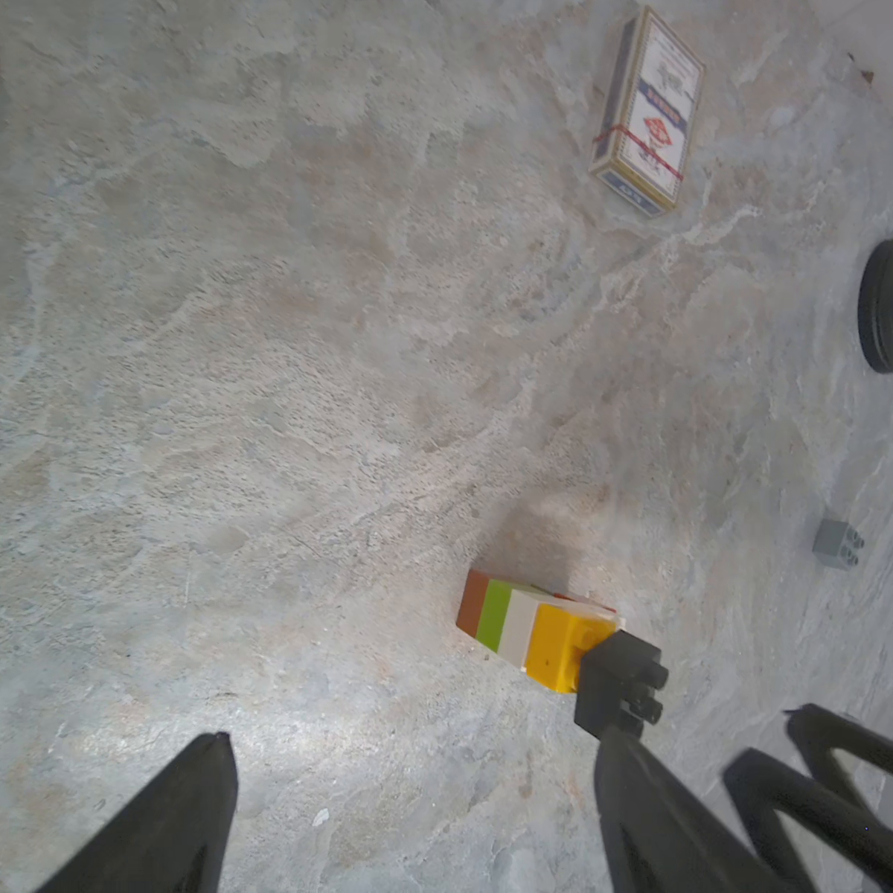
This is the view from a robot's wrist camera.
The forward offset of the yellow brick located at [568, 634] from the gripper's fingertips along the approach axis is 97 mm.
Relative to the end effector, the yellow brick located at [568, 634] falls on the right.
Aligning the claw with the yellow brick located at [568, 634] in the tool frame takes 65 mm right and 67 mm down.
